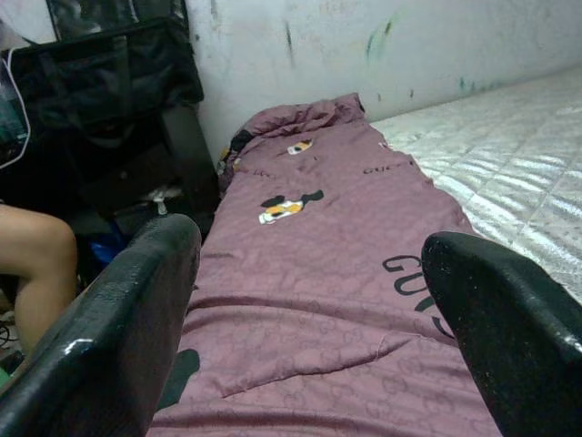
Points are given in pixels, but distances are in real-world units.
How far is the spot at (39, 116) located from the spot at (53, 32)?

48 cm

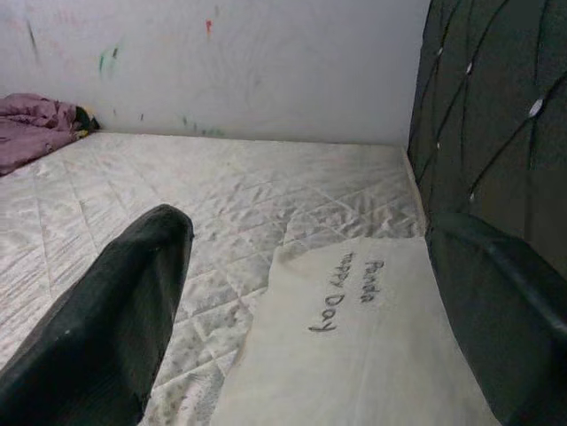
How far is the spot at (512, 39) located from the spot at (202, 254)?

63 cm

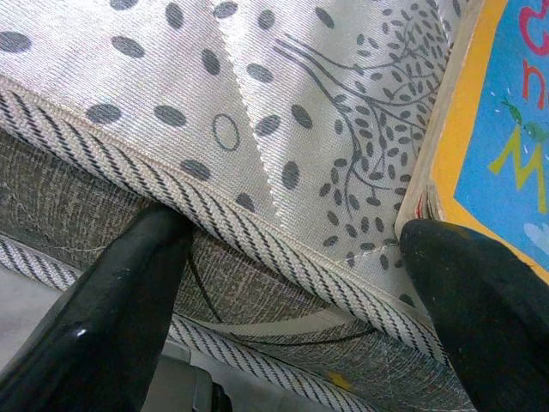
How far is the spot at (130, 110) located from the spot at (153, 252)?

4 cm

